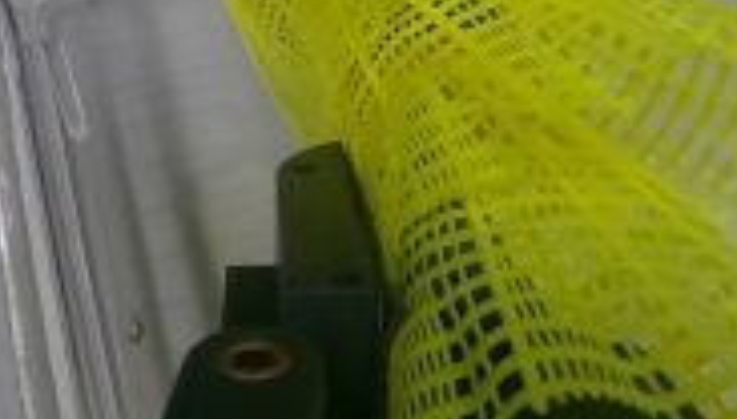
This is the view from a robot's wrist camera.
| distance from camera to pixel 231,183 | 18.9 centimeters |
| Euclidean distance pixel 400,288 to pixel 2,380 | 11.3 centimeters |
| pixel 336,98 depth from viewpoint | 10.9 centimeters |
| straight-line distance pixel 251,384 to pixel 340,62 | 5.2 centimeters |
| farther of pixel 2,380 and pixel 340,62 | pixel 2,380 |
| camera depth of pixel 400,288 | 8.5 centimeters |
| farther target (pixel 251,384, pixel 86,183) | pixel 86,183 |
